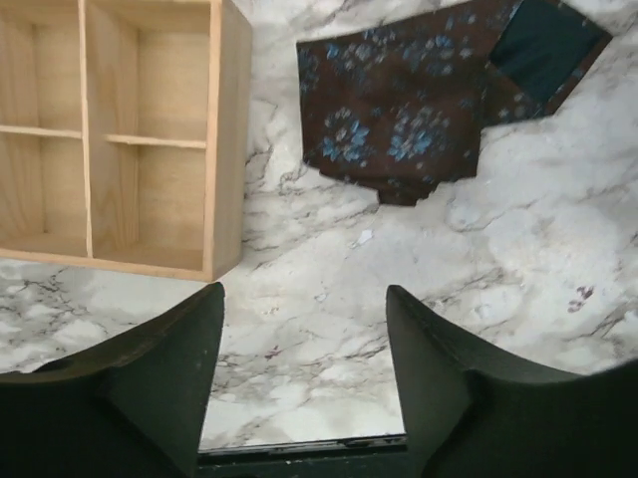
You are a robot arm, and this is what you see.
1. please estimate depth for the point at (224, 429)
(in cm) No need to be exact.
31 centimeters
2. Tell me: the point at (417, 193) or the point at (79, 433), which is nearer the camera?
the point at (79, 433)
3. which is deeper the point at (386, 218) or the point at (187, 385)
the point at (386, 218)
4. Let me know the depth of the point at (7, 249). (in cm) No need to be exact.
24 centimeters
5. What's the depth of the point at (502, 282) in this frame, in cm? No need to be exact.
26 centimeters
